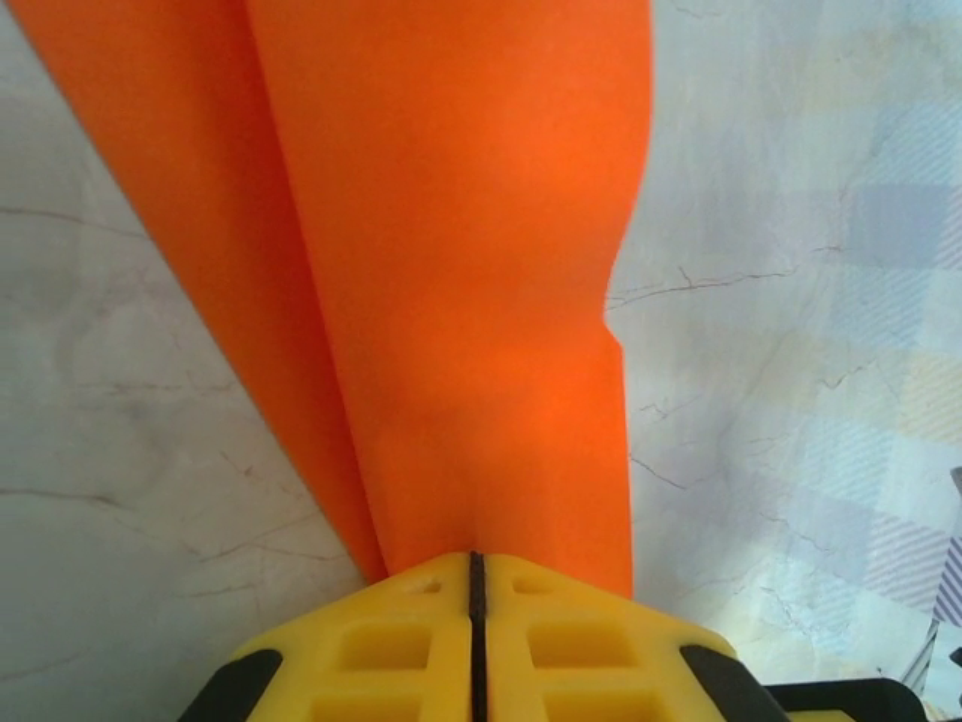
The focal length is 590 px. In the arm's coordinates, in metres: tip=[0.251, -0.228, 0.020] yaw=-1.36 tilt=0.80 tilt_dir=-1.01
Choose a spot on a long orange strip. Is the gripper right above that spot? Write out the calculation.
Long orange strip: at (158, 75)
Where the gripper would land: (457, 574)
Gap right in the image: about -0.037 m
Gap up in the image: about 0.069 m
Image right, in the arm's axes = (cos(yaw), sin(yaw)) = (cos(-1.36), sin(-1.36)) = (0.209, -0.978)
Image up, in the arm's axes = (-sin(yaw), cos(yaw)) = (0.978, 0.209)
Move = gap right * image right + gap up * image up = -0.037 * (0.209, -0.978) + 0.069 * (0.978, 0.209) = (0.060, 0.051) m
Target = tip + move = (0.251, -0.228) + (0.060, 0.051) = (0.311, -0.177) m
Distance to move = sqrt(0.060^2 + 0.051^2) = 0.079 m
Lined up (within 0.02 m)? 0.079 >= 0.02, so no
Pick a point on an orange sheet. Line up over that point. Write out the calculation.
Orange sheet: at (459, 172)
Where the gripper would land: (457, 574)
Gap right in the image: about -0.002 m
Gap up in the image: about 0.062 m
Image right, in the arm's axes = (cos(yaw), sin(yaw)) = (cos(-1.36), sin(-1.36)) = (0.209, -0.978)
Image up, in the arm's axes = (-sin(yaw), cos(yaw)) = (0.978, 0.209)
Move = gap right * image right + gap up * image up = -0.002 * (0.209, -0.978) + 0.062 * (0.978, 0.209) = (0.060, 0.015) m
Target = tip + move = (0.251, -0.228) + (0.060, 0.015) = (0.311, -0.213) m
Distance to move = sqrt(0.060^2 + 0.015^2) = 0.062 m
Already lined up (within 0.02 m)? 0.062 >= 0.02, so no
